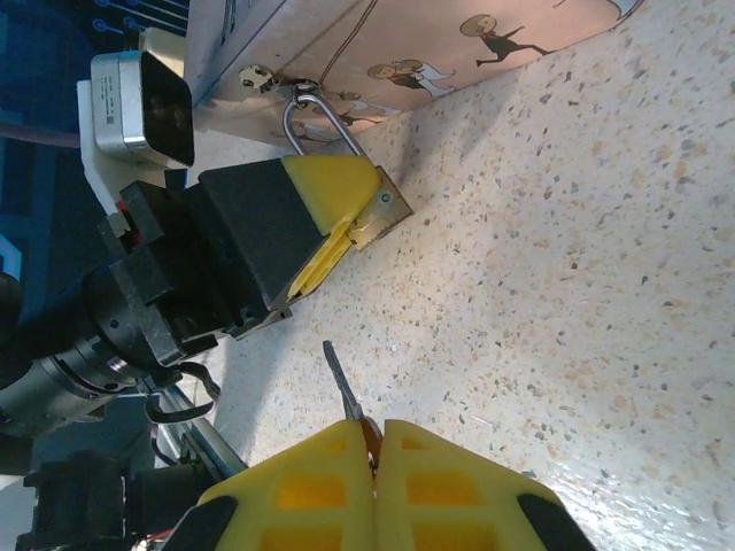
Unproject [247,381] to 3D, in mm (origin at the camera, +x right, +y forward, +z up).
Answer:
(-106, 390, -88)

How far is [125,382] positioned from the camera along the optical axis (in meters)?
0.20

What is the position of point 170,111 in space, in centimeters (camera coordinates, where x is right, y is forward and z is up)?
(-8.9, 19.9, 7.5)

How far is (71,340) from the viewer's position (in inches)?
7.41

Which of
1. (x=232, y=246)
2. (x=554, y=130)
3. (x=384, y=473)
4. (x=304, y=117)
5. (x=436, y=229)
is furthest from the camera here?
(x=304, y=117)

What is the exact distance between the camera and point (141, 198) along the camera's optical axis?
16.2 centimetres

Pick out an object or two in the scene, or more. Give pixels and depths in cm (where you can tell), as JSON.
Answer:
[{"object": "thin grey metal key", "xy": [342, 383]}, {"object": "small brass padlock", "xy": [379, 217], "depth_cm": 19.3}]

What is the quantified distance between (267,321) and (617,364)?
0.13 metres

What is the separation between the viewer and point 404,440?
0.265 ft

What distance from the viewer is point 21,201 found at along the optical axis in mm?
627

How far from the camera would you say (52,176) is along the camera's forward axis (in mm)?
645

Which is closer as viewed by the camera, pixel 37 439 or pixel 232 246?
pixel 232 246

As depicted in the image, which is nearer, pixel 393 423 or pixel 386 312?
pixel 393 423

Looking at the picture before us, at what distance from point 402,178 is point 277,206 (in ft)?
0.25

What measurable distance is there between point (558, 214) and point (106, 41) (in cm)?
77.5

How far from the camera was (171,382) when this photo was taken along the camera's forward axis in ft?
0.69

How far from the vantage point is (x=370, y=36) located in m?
0.15

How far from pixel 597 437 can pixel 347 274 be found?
160mm
